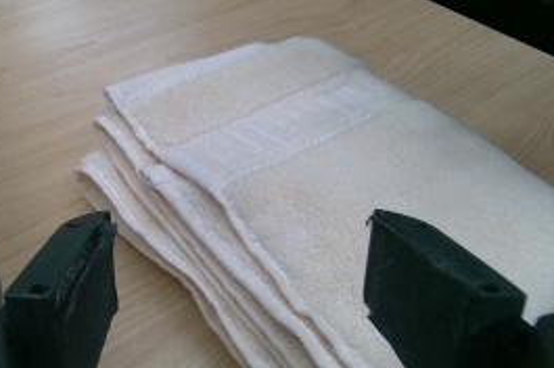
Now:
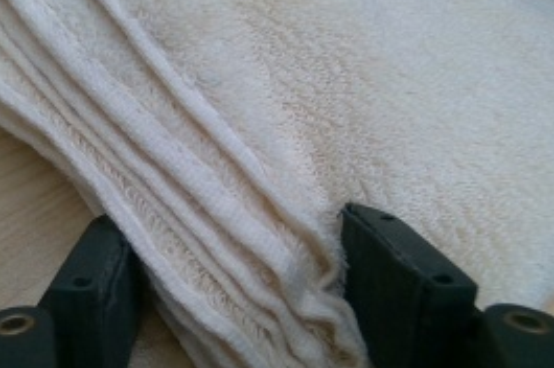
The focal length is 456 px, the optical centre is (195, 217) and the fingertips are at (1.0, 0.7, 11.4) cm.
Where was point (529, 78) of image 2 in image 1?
[479, 230]
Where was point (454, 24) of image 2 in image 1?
[427, 199]
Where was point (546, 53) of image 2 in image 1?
[491, 214]
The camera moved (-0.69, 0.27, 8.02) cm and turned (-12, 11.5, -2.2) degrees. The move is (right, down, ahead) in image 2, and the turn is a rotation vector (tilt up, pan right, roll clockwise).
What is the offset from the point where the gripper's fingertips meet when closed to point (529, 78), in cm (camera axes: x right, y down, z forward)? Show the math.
Match in image 1: (479, 230)
Lens distortion: small
With the camera's turn undone = (479, 230) rotated by (12, -11.5, 2.2) degrees = (368, 145)
Parallax in x = 368 - 529 = -161 px
Pixels from centre = 368 - 195 = 173 px
Depth = (focal length · move right - pixels from centre · move ahead) / parallax = (456 · (-0.69) - 173 · 8.02) / (-161) = (-314.64 - 1387.46) / (-161) = -1702.1 / (-161) = 10.6 cm
Right of the camera ≈ 7.9 cm
Down from the camera ≈ -3.3 cm
Offset = (right, down, depth) - fingertips = (7.9, -3.3, 10.6) - (1.0, 0.7, 11.4) = (6.9, -4.0, -0.8) cm
Would the fingertips close on that exact spot? no
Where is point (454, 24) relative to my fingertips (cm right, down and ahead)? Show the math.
Match in image 1: (427, 199)
Lens distortion: small
With the camera's turn undone = (427, 199) rotated by (12, -11.5, 2.2) degrees = (328, 113)
Parallax in x = 328 - 454 = -126 px
Pixels from centre = 328 - 195 = 133 px
Depth = (focal length · move right - pixels from centre · move ahead) / parallax = (456 · (-0.69) - 133 · 8.02) / (-126) = (-314.64 - 1066.66) / (-126) = -1381.3 / (-126) = 11.0 cm
Right of the camera = (x - centre x) · depth / focal length = (454 - 195) · 11.0 / 456 = 6.2 cm
Down from the camera = (y - centre y) · depth / focal length = (24 - 217) · 11.0 / 456 = -4.7 cm
Offset = (right, down, depth) - fingertips = (6.2, -4.7, 11.0) - (1.0, 0.7, 11.4) = (5.2, -5.4, -0.4) cm
Would the fingertips close on that exact spot? no
